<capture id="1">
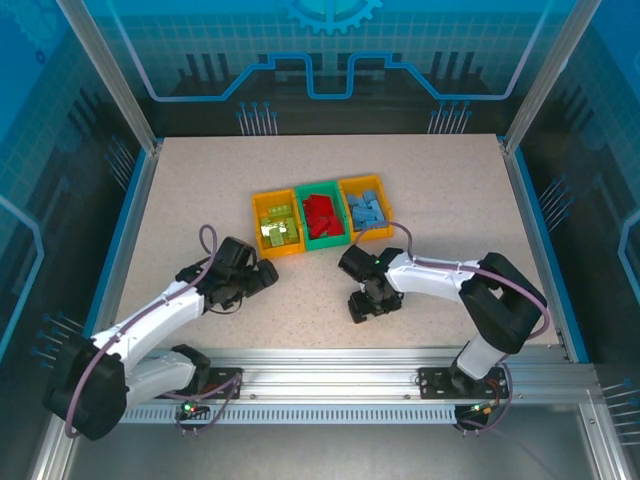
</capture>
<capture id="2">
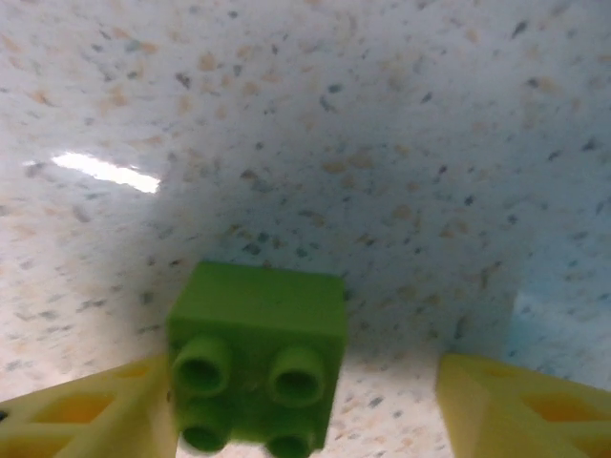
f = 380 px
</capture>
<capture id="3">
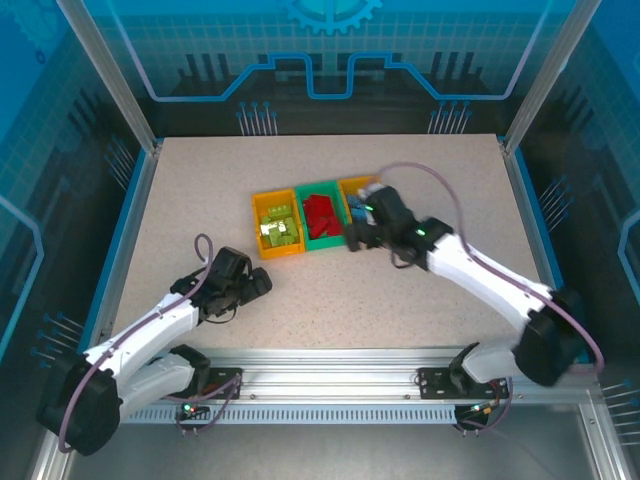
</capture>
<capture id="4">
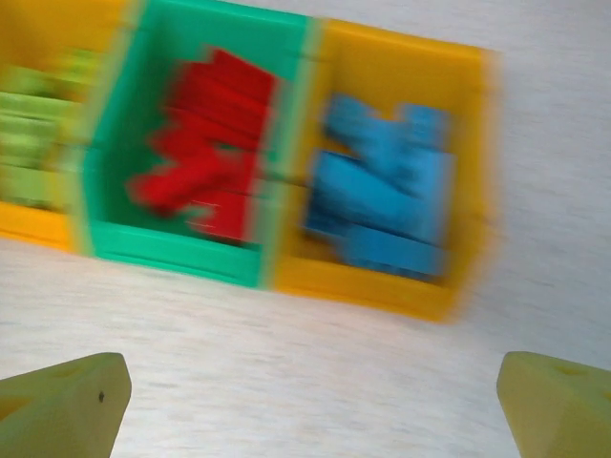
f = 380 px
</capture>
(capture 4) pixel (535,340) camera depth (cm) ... 26.8
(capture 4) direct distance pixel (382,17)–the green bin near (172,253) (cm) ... 29.3
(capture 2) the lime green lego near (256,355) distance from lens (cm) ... 6.6
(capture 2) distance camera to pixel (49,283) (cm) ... 8.4
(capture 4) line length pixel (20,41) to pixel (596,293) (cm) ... 48.6
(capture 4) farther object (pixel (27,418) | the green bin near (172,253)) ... green bin near (172,253)
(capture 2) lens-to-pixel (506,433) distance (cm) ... 6.4
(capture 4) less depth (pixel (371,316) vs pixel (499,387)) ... pixel (499,387)
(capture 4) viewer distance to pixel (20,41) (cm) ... 29.1
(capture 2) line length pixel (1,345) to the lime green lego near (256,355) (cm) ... 7.4
